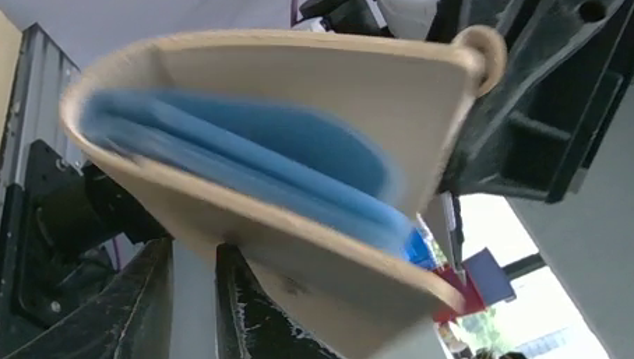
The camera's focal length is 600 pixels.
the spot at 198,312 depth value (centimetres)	76.5
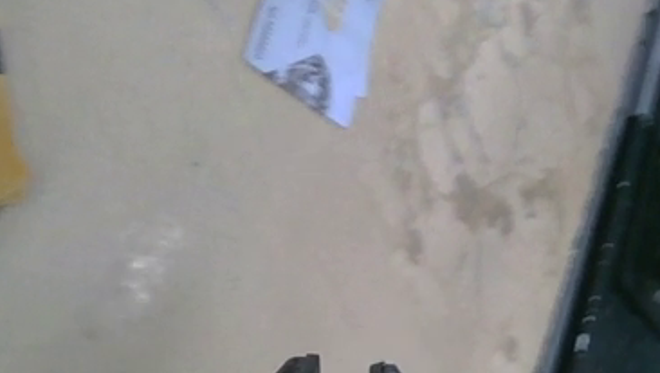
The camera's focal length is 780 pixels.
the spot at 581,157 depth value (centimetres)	44.7
